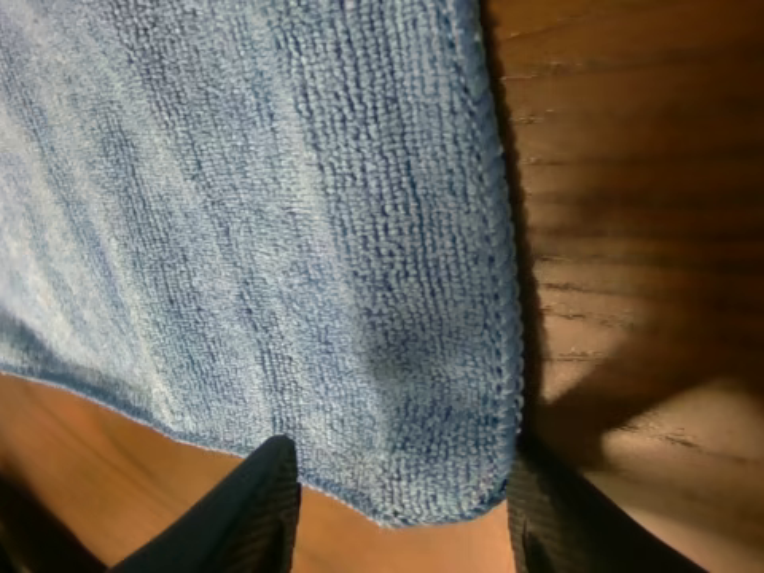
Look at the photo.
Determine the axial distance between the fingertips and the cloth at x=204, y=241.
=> Looks like 4.1 centimeters.
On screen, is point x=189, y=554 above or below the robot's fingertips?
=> Point x=189, y=554 appears below the robot's fingertips in the image.
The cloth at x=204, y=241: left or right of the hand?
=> Going by the photo, left.
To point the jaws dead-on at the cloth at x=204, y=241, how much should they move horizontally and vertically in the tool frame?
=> It's 4.6 centimeters left and 3.0 centimeters up.
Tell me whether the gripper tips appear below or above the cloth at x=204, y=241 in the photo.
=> In the photo, the gripper tips are below the cloth at x=204, y=241.
